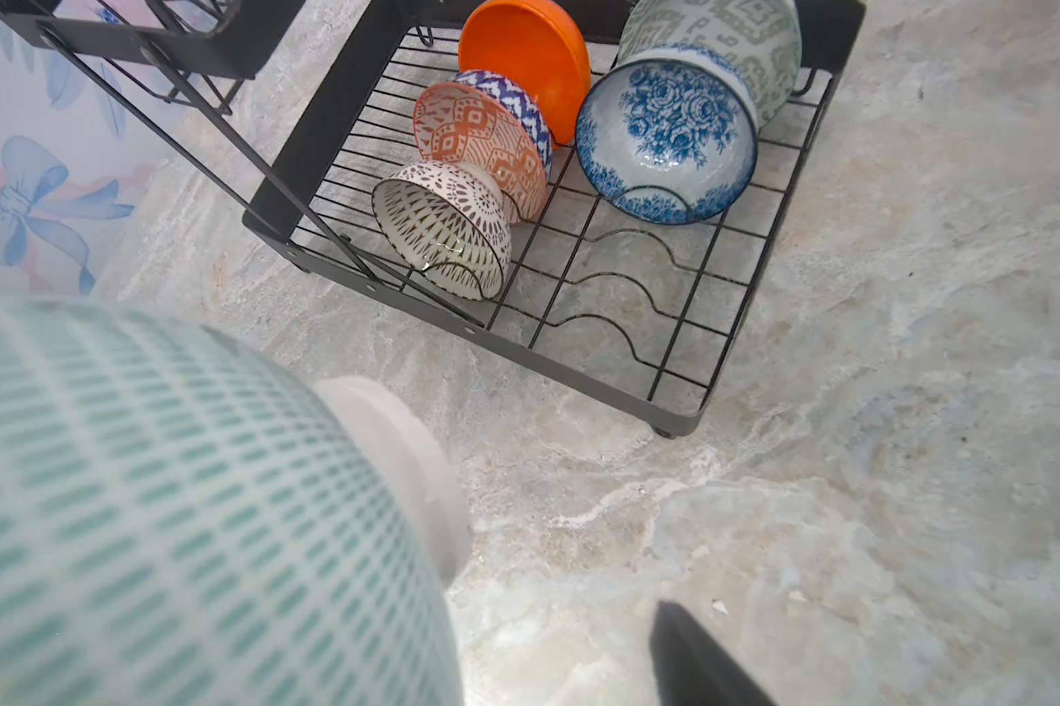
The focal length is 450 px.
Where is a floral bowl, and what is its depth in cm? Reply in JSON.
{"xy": [667, 144], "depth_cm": 34.0}
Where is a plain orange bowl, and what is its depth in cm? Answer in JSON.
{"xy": [523, 40], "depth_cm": 34.8}
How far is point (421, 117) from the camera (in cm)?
34.6
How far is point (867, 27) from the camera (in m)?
0.352
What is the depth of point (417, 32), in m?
0.485
